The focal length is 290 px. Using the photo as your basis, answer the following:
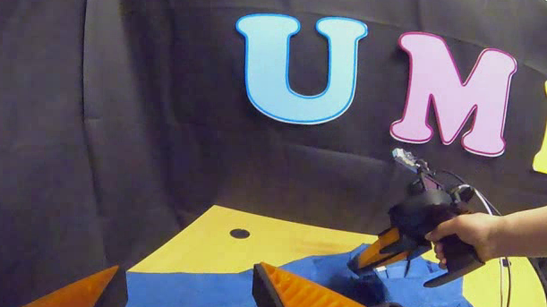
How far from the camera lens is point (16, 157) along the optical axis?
18.19 inches

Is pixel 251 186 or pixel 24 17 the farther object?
pixel 251 186

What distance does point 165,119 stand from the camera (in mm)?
752

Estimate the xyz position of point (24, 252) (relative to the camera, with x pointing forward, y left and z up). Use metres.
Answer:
(0.475, 0.598, -0.304)

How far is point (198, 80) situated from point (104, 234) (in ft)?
1.94

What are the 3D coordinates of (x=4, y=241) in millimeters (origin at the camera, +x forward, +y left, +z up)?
(426, 615, -258)

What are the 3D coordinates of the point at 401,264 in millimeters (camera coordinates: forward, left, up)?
(523, -288, -255)

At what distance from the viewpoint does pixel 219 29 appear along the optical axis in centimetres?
65.8

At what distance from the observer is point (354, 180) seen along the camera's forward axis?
736 mm

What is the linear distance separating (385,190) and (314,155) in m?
0.23

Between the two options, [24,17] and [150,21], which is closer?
[24,17]

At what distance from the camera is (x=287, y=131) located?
72.1cm

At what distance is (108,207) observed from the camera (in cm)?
73.2

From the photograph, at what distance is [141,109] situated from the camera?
731 millimetres

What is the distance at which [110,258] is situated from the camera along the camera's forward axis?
749mm

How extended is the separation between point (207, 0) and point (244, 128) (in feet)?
1.31

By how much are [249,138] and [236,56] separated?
240 millimetres

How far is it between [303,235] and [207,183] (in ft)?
1.06

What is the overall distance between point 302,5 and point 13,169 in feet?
2.72

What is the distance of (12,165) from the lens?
1.482 feet
